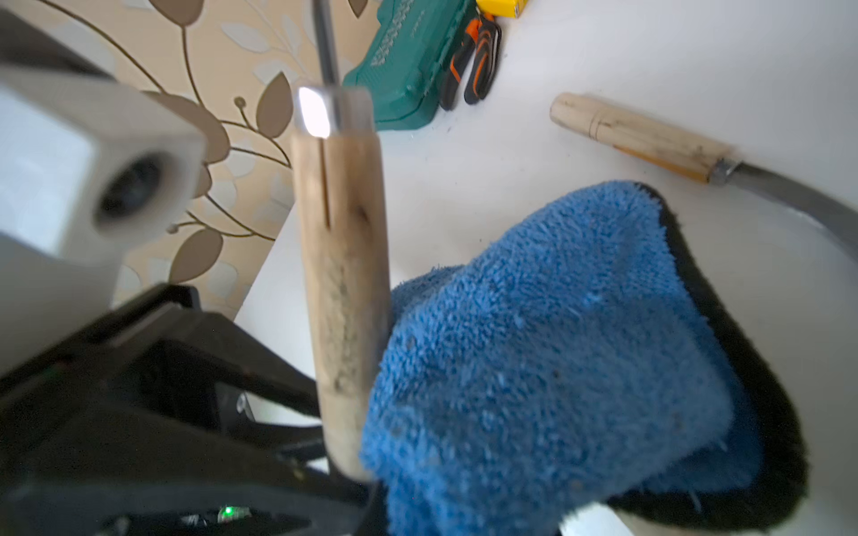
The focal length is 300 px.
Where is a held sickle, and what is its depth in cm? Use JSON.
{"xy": [341, 278], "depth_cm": 7.8}
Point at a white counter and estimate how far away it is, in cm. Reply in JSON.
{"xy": [650, 56], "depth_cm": 24.6}
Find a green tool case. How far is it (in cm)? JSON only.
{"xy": [408, 60], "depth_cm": 36.7}
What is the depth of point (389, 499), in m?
0.061
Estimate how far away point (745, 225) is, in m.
0.175
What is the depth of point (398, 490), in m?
0.061
